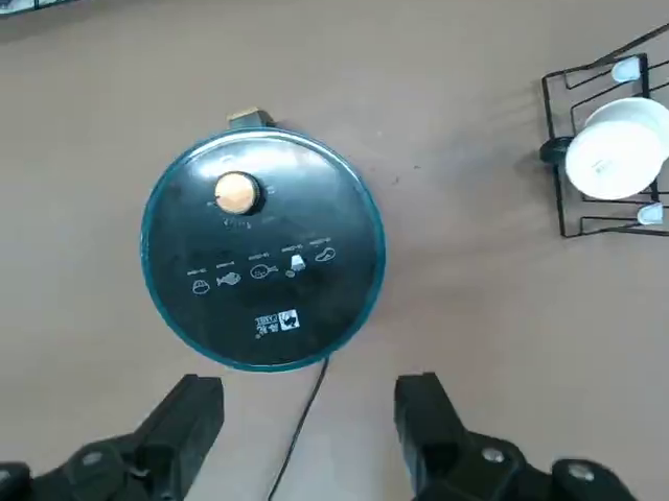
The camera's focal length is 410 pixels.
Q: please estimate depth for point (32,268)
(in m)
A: Roughly 0.631 meters.
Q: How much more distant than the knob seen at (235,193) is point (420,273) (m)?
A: Roughly 0.285 meters.
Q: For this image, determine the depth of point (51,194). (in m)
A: Roughly 0.612 meters.
